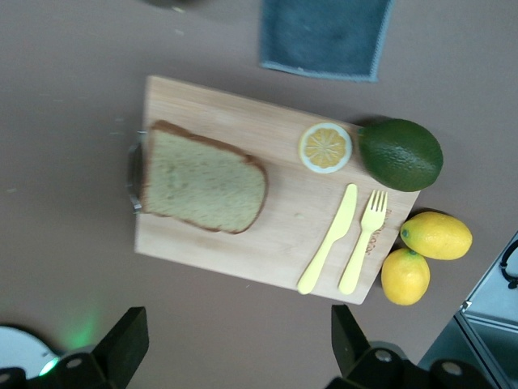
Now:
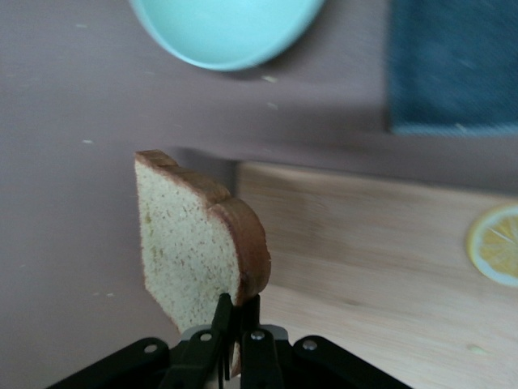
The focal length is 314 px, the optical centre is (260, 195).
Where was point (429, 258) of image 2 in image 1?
[277, 155]
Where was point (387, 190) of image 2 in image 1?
[254, 107]
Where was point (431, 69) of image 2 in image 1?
[287, 26]
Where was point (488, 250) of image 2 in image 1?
[309, 150]
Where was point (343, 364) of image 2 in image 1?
on the gripper
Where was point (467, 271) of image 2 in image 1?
[298, 164]
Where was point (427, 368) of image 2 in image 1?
[272, 231]
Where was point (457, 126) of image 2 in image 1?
[299, 68]
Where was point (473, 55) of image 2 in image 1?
[310, 23]
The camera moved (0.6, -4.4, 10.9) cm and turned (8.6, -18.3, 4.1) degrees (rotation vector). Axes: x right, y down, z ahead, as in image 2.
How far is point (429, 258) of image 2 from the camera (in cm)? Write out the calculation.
In image 1: (277, 155)
Lens distortion: small
With the camera's turn undone = (277, 155) rotated by (-8.6, 18.3, -4.1) degrees = (381, 197)
Disparity in y = 197 - 258 = -61 px
Pixels from centre = 197 - 195 = 2 px
Depth = (focal length * move down - pixels from centre * move ahead) / disparity = (314 * (-4.4) - 2 * 10.9) / (-61) = (-1381.6 - 21.8) / (-61) = -1403.4 / (-61) = 23.0 cm
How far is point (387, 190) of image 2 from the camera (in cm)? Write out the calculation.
In image 1: (254, 107)
Lens distortion: small
With the camera's turn undone = (254, 107) rotated by (-8.6, 18.3, -4.1) degrees = (351, 151)
Disparity in y = 151 - 190 = -39 px
Pixels from centre = 151 - 195 = -44 px
Depth = (focal length * move down - pixels from centre * move ahead) / disparity = (314 * (-4.4) - (-44) * 10.9) / (-39) = (-1381.6 - (-479.6)) / (-39) = -902 / (-39) = 23.1 cm
